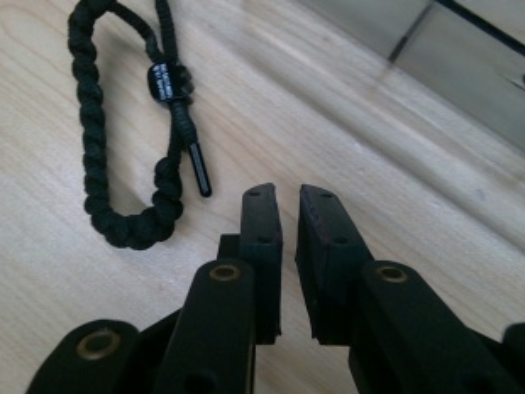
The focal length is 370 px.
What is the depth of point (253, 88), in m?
0.126
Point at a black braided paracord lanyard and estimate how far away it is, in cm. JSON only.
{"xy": [134, 232], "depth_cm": 10.8}
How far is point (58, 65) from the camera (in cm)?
13.2
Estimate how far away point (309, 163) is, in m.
0.123
